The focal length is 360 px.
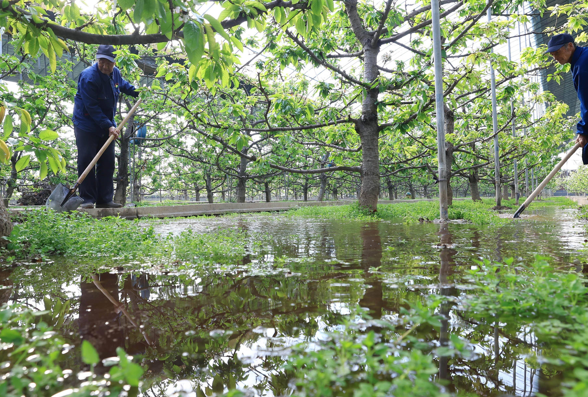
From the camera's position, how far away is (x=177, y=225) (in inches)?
225

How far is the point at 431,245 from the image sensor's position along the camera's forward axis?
126 inches

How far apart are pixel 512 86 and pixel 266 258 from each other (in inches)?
249

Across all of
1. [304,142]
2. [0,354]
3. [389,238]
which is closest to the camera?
[0,354]

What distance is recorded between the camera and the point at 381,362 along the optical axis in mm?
1125

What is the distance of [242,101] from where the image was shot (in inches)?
291

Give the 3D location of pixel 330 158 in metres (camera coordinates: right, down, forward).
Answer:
(0.89, -1.08, 9.35)

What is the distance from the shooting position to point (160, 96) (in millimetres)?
10138

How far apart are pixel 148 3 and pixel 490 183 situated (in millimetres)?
37042

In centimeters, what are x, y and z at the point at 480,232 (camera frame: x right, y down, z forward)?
(204, 35, 430)

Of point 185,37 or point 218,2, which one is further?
point 218,2

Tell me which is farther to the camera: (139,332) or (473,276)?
(473,276)

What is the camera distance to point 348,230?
15.7 ft

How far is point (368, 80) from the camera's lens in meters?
7.06

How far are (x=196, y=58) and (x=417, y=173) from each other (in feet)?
47.7

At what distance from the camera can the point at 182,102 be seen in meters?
6.68

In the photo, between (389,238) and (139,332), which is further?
(389,238)

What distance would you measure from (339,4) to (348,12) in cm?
32

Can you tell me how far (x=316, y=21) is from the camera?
7.02ft

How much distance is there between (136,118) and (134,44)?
34.6 ft

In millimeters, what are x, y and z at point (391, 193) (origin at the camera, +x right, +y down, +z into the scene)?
(8712, -614, 34361)

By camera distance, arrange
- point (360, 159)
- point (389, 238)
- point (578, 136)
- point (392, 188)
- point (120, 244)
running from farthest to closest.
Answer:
1. point (392, 188)
2. point (360, 159)
3. point (578, 136)
4. point (389, 238)
5. point (120, 244)

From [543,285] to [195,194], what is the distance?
1330 inches
